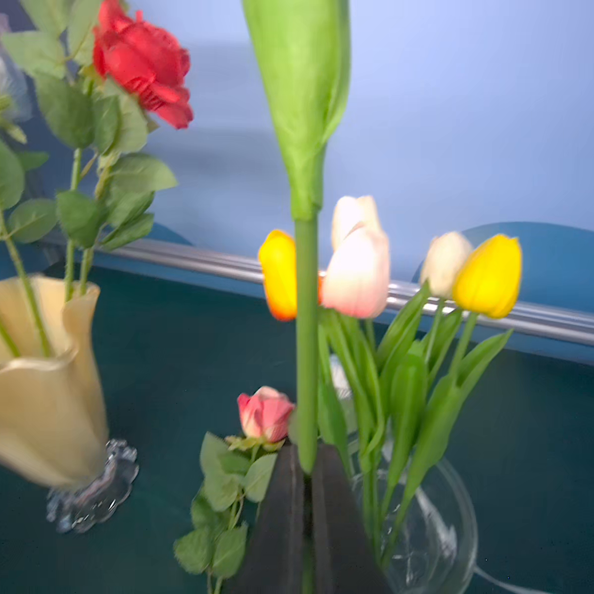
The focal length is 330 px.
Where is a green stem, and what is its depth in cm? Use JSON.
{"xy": [305, 227], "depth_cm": 7.1}
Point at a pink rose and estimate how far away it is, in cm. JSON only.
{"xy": [265, 409], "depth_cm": 40.6}
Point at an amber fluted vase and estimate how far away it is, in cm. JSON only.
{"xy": [24, 407], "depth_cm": 24.4}
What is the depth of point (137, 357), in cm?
55.2
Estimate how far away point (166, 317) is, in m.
0.632
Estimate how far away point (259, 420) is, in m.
0.400
